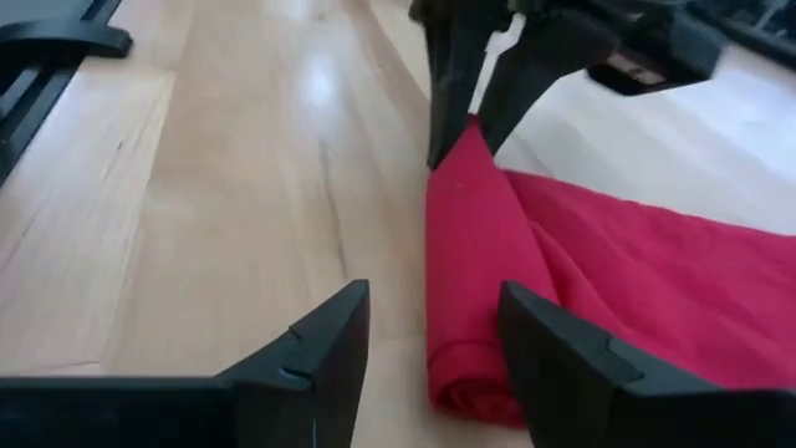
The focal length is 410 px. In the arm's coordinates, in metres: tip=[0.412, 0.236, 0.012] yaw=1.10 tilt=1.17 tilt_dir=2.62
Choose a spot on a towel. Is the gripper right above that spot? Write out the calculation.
Towel: at (678, 279)
Where the gripper would land: (430, 321)
Error right in the image ≈ 0.116 m
Error up in the image ≈ 0.044 m
Image right, in the arm's axes = (cos(yaw), sin(yaw)) = (cos(1.10), sin(1.10)) = (0.454, 0.891)
Image up, in the arm's axes = (-sin(yaw), cos(yaw)) = (-0.891, 0.454)
Move = error right · image right + error up · image up = 0.116 · (0.454, 0.891) + 0.044 · (-0.891, 0.454) = (0.013, 0.123) m
Goal = tip + move = (0.412, 0.236) + (0.013, 0.123) = (0.425, 0.359) m
Length of the move = √(0.013² + 0.123²) = 0.124 m
Lined up (within 0.02 m)? 0.124 ≥ 0.02, so no
